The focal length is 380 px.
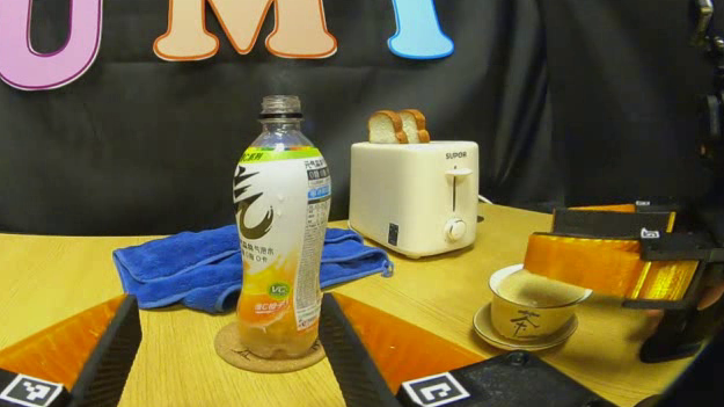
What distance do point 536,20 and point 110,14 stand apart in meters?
1.116

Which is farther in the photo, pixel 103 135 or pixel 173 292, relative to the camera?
pixel 103 135

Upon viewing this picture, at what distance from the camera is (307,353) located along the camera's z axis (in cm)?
26.2

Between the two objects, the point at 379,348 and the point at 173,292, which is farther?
the point at 173,292

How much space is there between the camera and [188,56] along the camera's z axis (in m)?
0.536

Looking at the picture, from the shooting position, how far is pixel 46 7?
0.389 m

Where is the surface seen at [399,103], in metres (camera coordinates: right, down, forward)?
(0.087, -0.234, 0.769)

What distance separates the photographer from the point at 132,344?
10.7cm

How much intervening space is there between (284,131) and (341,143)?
0.518m

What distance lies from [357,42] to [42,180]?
693 millimetres

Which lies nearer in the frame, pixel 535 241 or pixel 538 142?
pixel 535 241

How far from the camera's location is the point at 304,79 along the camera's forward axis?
656mm

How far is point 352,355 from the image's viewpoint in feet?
0.356

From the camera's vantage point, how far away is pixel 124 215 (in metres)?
0.567

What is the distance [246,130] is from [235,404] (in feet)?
1.785

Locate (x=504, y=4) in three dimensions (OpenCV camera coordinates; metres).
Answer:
(0.460, -0.581, 0.865)

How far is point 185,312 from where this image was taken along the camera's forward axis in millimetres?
310
